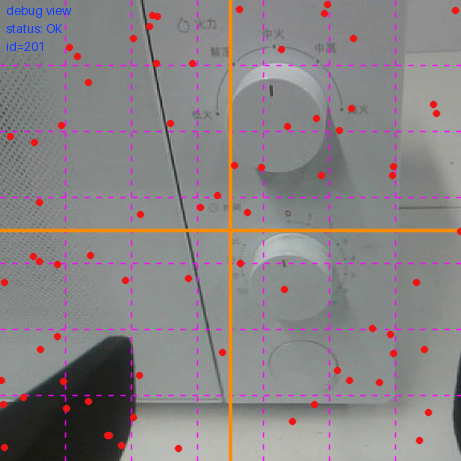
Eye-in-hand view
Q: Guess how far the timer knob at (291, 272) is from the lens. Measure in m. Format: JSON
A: {"result_m": 0.226}
